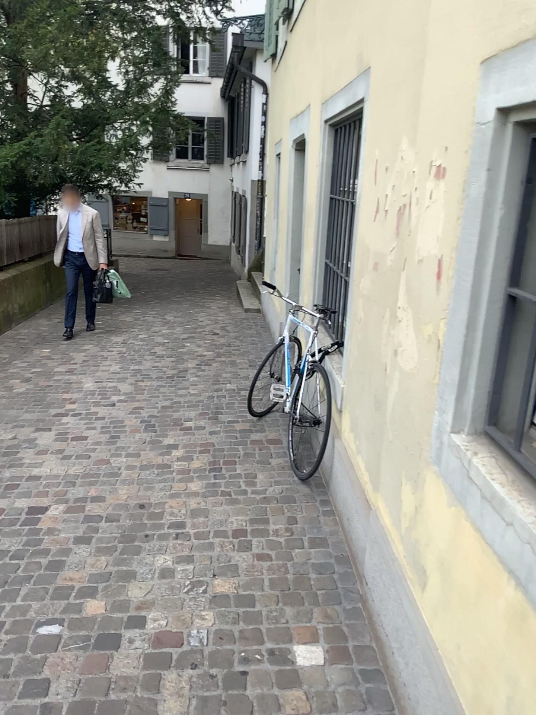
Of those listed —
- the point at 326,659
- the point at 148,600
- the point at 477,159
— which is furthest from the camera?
the point at 148,600

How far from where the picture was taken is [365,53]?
2.62 m

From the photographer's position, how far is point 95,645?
6.90ft

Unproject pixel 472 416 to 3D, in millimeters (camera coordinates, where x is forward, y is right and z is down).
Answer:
(1543, 533, 173)

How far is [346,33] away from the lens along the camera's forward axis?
10.3ft

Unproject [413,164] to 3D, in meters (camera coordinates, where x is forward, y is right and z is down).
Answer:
(1.85, 0.46, -0.58)

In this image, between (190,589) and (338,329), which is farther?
(338,329)

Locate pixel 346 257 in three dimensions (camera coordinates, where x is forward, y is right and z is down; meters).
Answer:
(3.70, 0.49, -0.58)

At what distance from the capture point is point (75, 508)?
10.0 ft

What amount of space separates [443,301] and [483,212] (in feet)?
0.82

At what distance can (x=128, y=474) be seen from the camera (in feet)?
11.3

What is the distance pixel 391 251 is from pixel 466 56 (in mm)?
768

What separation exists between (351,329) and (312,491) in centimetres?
103

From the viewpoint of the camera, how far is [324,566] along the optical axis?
258cm

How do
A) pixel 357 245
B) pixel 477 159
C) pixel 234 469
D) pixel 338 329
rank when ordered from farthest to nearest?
pixel 338 329 > pixel 234 469 > pixel 357 245 > pixel 477 159

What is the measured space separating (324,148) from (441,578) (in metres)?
3.19

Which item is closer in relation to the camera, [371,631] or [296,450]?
[371,631]

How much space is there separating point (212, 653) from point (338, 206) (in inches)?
108

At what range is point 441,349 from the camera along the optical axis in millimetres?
1568

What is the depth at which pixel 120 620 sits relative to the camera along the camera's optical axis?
2.24m

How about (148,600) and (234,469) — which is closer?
(148,600)

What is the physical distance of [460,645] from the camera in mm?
1409

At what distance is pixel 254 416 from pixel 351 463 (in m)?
1.77
